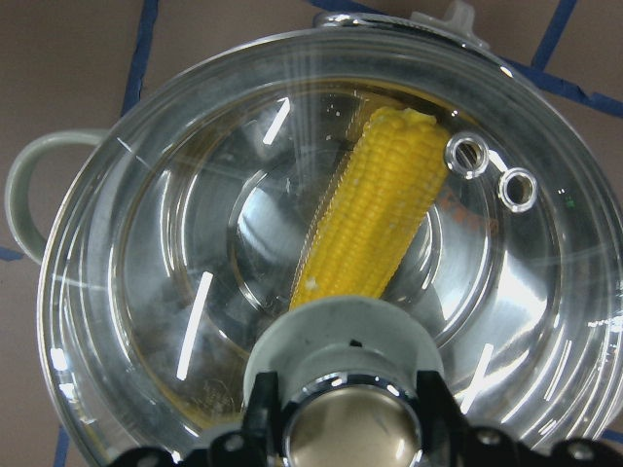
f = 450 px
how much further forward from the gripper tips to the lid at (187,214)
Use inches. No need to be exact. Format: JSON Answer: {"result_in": 4}
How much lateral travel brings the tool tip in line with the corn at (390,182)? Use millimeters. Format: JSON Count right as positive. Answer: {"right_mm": 25}
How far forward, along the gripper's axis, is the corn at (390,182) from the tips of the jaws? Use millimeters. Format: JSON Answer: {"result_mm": 65}
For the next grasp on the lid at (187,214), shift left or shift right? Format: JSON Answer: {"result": "left"}
